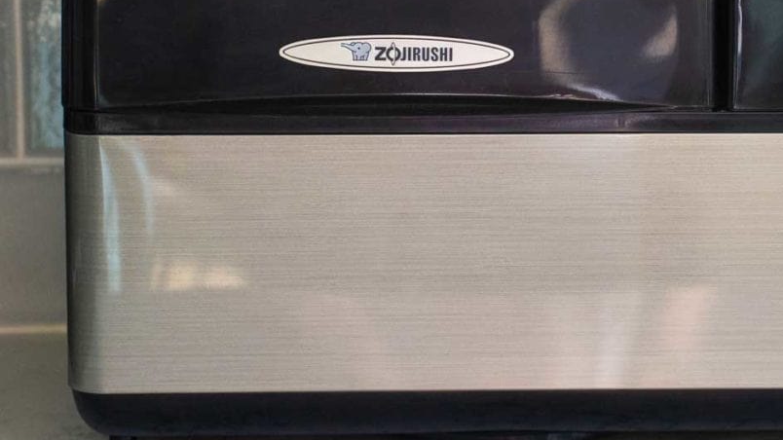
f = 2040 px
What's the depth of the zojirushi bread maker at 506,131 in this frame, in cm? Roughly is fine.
105 cm.

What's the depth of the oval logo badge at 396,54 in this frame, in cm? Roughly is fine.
104 cm.

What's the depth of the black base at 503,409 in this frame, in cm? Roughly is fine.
106 cm.

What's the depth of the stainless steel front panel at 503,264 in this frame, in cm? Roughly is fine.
105 cm.

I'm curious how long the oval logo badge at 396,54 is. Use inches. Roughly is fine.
5 in.

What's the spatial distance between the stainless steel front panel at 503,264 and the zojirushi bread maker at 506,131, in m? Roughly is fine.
0.07 m.

